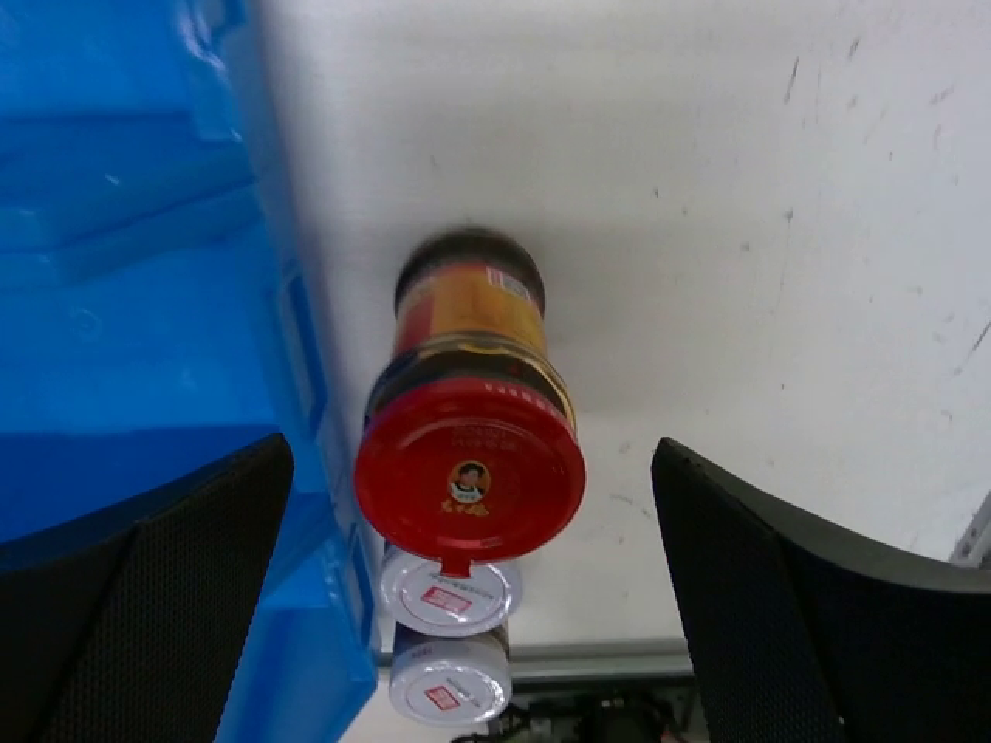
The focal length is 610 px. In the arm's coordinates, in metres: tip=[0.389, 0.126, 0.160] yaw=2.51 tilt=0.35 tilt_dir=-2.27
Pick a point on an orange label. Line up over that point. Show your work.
Orange label: pixel (466, 297)
Where the gripper would land: (470, 425)
Gap right in the picture ≈ -0.001 m
Gap up in the picture ≈ 0.009 m
Picture right, in the arm's axes = (cos(yaw), sin(yaw)) = (cos(2.51), sin(2.51)) = (-0.807, 0.590)
Picture up, in the arm's axes = (-sin(yaw), cos(yaw)) = (-0.590, -0.807)
Move = gap right * picture right + gap up * picture up = -0.001 * (-0.807, 0.590) + 0.009 * (-0.590, -0.807) = (-0.005, -0.008) m
New position = tip + move = (0.389, 0.126) + (-0.005, -0.008) = (0.384, 0.118) m
Distance to move = sqrt((-0.005)^2 + (-0.008)^2) = 0.009 m
Lined up before the move (within 0.02 m)? 0.009 < 0.02, so yes
